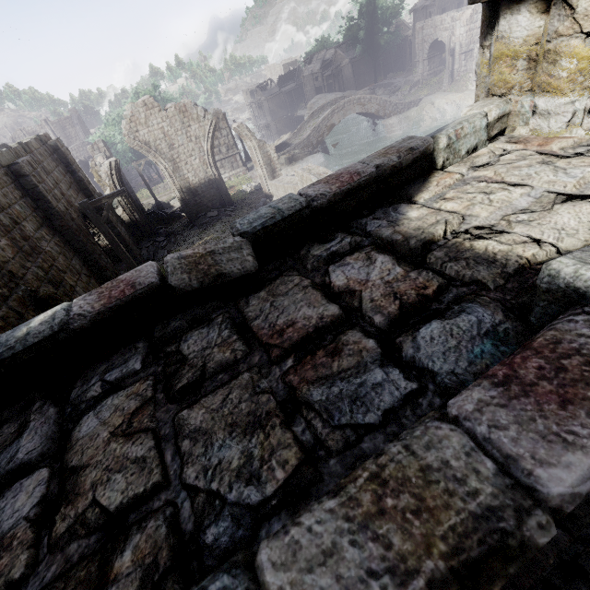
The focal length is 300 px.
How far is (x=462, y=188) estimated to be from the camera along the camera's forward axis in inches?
82.3

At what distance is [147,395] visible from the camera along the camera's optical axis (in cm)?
144

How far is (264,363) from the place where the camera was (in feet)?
4.55

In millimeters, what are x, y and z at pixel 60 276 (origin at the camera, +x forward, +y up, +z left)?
(8391, 538, 6673)

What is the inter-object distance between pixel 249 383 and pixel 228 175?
106ft

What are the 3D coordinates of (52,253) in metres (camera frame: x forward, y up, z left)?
(8.65, 1.23, 7.12)

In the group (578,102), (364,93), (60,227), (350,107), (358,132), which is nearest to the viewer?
(578,102)

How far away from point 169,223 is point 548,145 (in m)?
25.4

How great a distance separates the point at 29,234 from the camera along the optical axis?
8.06 m

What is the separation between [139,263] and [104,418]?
56.8ft

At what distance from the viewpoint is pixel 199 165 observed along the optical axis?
19.6 meters

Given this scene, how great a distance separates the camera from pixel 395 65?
197 ft

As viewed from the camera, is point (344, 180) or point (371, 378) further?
point (344, 180)

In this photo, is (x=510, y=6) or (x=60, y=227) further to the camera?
(x=60, y=227)

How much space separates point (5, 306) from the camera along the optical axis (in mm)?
5918

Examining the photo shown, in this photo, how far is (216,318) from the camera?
69.1 inches

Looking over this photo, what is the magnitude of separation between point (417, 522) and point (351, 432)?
0.44 metres

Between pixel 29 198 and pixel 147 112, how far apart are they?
1128cm

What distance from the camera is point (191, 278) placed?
182 cm

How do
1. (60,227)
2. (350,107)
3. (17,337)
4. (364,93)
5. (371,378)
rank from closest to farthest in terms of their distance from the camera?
(371,378) < (17,337) < (60,227) < (350,107) < (364,93)

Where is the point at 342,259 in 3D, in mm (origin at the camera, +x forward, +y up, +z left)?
(1848, 222, -297)

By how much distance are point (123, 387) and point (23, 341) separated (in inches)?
26.5

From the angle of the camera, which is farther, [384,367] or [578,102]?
[578,102]
